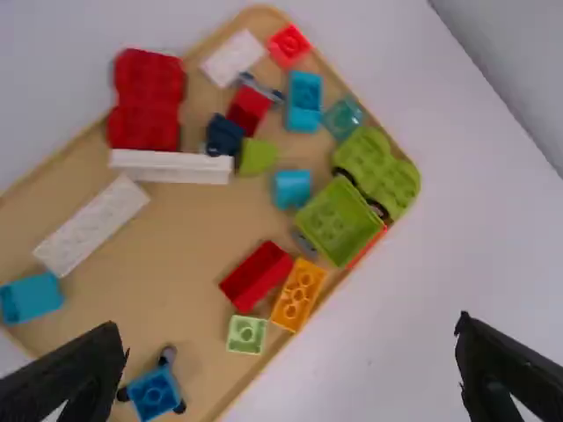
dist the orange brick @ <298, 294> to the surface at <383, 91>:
25 cm
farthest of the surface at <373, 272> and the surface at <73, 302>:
the surface at <373, 272>
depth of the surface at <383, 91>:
39 cm
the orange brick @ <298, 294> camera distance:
32 cm
